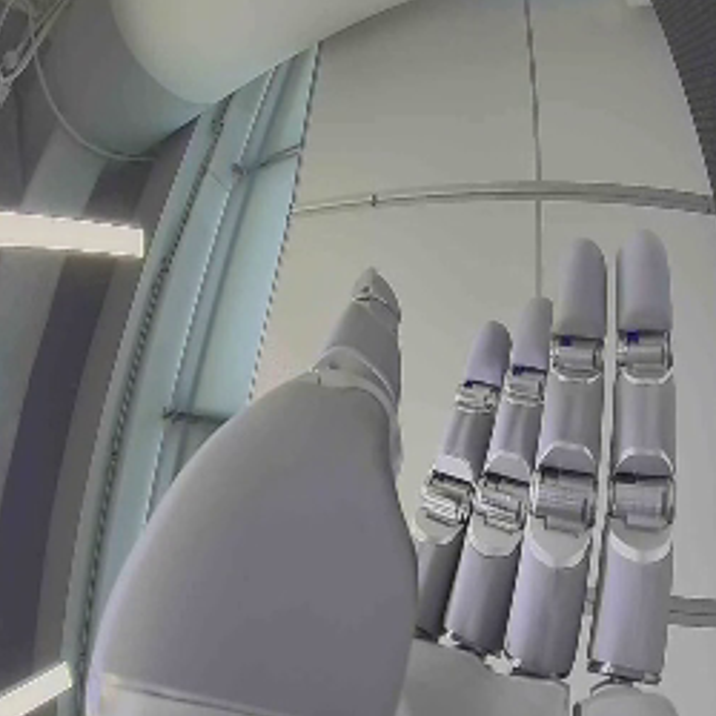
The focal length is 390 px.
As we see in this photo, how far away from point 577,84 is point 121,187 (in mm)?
1831

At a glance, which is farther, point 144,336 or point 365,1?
point 144,336

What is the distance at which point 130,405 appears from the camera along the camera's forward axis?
4.699 feet

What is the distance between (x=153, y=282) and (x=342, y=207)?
0.893 metres

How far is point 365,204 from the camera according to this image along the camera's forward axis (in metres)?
1.044

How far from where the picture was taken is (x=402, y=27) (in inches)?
45.73

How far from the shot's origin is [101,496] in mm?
1314

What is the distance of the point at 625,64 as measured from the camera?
2.708ft

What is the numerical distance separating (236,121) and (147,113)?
50.2 cm

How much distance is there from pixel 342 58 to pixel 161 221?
868 millimetres

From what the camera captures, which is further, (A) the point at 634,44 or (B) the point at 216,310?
(B) the point at 216,310

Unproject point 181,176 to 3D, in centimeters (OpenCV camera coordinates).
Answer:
(-74.6, -63.4, 152.3)

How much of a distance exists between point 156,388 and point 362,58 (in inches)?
51.23

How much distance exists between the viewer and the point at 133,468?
145.0 centimetres

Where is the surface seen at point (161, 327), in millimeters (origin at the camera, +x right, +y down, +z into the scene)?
(-829, -115, 1542)

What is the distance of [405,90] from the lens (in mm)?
1085

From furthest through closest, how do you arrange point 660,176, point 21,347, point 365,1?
point 21,347, point 365,1, point 660,176

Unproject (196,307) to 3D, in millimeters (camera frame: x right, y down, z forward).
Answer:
(-729, -191, 1684)

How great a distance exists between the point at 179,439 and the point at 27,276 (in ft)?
2.849

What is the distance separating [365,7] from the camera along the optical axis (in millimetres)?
1014

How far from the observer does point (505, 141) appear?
0.913 m

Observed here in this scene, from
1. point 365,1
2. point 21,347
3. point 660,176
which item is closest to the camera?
point 660,176
